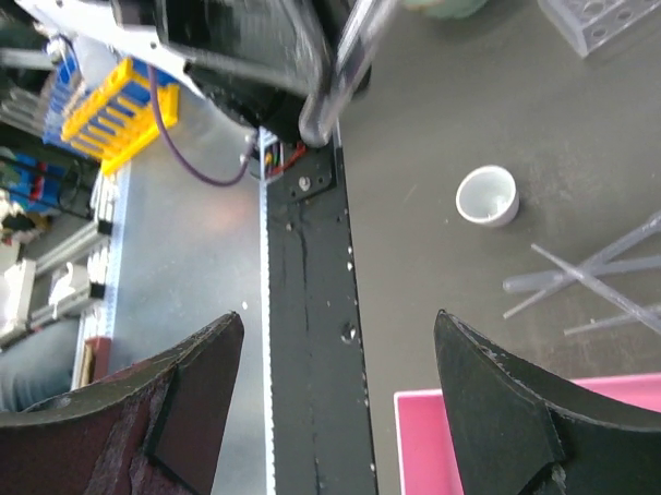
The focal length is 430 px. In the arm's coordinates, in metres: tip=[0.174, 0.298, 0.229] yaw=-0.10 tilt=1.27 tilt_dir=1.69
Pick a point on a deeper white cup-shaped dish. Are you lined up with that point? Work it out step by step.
Deeper white cup-shaped dish: at (488, 195)
Where the gripper would land, going straight down: (506, 369)
Gap right in the picture ≈ 0.006 m, after correcting for the viewing angle (in raw pixels, the point is left of the landing spot)
Gap up in the picture ≈ 0.135 m
Picture right, in the arm's axes = (cos(yaw), sin(yaw)) = (cos(-0.10), sin(-0.10)) = (0.995, -0.100)
Picture up, in the arm's axes = (-sin(yaw), cos(yaw)) = (0.100, 0.995)
Move = gap right × picture right + gap up × picture up = 0.006 × (0.995, -0.100) + 0.135 × (0.100, 0.995) = (0.019, 0.134) m
Target = tip + move = (0.174, 0.298) + (0.019, 0.134) = (0.193, 0.432) m
Distance to move = √(0.019² + 0.134²) = 0.135 m
Lined up (within 0.02 m)? 0.135 ≥ 0.02, so no
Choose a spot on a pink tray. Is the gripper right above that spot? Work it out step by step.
Pink tray: at (430, 480)
Where the gripper would land, going straight down: (506, 369)
Gap right in the picture ≈ -0.052 m
Gap up in the picture ≈ -0.076 m
Picture right, in the arm's axes = (cos(yaw), sin(yaw)) = (cos(-0.10), sin(-0.10)) = (0.995, -0.100)
Picture up, in the arm's axes = (-sin(yaw), cos(yaw)) = (0.100, 0.995)
Move = gap right × picture right + gap up × picture up = -0.052 × (0.995, -0.100) + (-0.076) × (0.100, 0.995) = (-0.059, -0.070) m
Target = tip + move = (0.174, 0.298) + (-0.059, -0.070) = (0.115, 0.228) m
Distance to move = √((-0.059)² + (-0.070)²) = 0.092 m
Lined up (within 0.02 m)? 0.092 ≥ 0.02, so no
